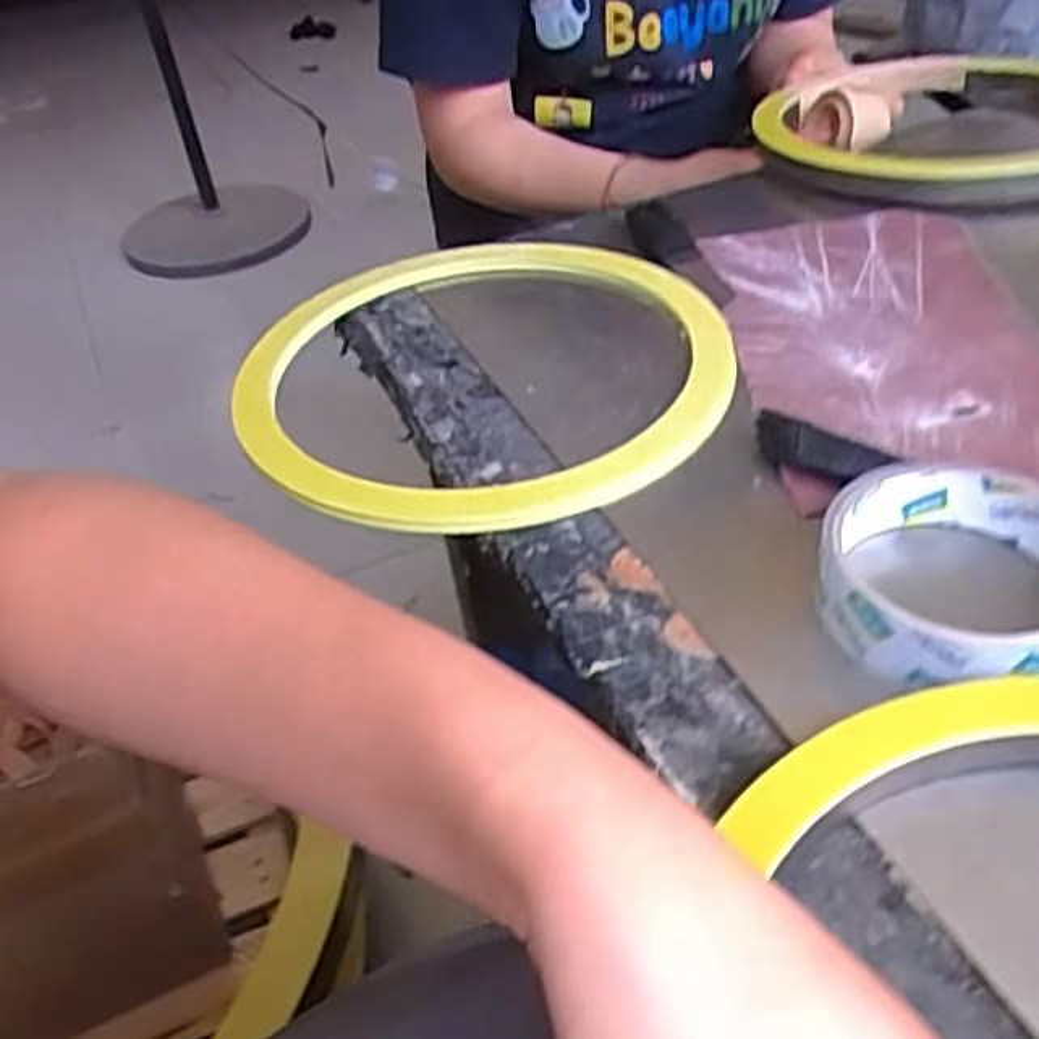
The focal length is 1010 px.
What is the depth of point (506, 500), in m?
0.456
